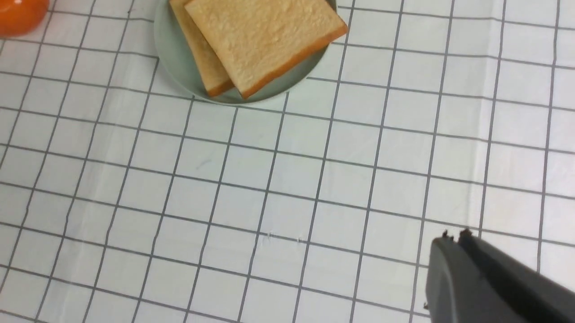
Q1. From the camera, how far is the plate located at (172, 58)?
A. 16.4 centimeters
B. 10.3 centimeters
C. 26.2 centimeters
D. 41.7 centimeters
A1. D.

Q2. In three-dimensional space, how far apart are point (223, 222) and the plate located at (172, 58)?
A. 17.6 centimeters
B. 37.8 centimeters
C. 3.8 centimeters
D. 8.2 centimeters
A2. A.

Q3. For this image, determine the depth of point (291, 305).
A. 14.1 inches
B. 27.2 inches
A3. A.

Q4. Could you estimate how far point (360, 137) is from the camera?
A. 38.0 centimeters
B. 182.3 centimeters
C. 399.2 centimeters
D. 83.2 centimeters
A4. A.

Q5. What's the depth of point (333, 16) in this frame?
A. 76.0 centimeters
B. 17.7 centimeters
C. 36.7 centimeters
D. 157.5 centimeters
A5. C.

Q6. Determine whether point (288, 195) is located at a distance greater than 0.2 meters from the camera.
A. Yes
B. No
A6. A.

